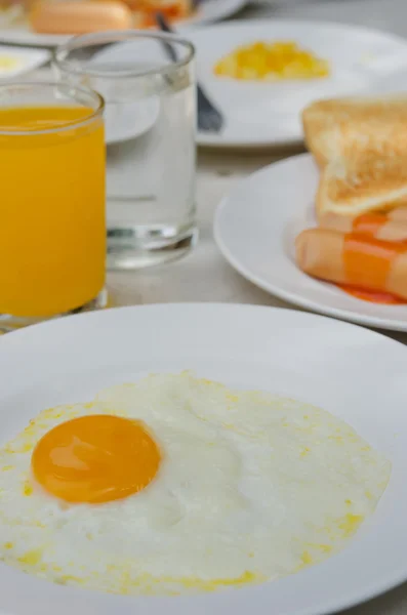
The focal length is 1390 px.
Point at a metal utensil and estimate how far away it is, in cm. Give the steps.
Location: (204, 104)
Edge pixels: (156, 13), (217, 131)
Size in the image = √((217 - 156)² + (131 - 13)²) = 133 px
Actual size ≈ 7.1 cm
Distance from the camera = focal length · actual size / size in the image = 1390 · 7.1 / 133 = 74.2 cm
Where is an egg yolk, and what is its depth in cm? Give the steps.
Location: (95, 459)
Edge pixels: (31, 464), (159, 453)
Size in the image = √((159 - 31)² + (464 - 453)²) = 128 px
Actual size ≈ 4.3 cm
Distance from the camera = focal length · actual size / size in the image = 1390 · 4.3 / 128 = 46.7 cm
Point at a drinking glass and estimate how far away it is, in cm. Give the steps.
Location: (141, 139)
Edge pixels: (125, 31), (160, 260)
Size in the image = √((160 - 125)² + (260 - 31)²) = 232 px
Actual size ≈ 10.2 cm
Distance from the camera = focal length · actual size / size in the image = 1390 · 10.2 / 232 = 61.1 cm
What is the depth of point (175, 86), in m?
0.598
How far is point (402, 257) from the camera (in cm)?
55.9
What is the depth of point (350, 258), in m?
0.571
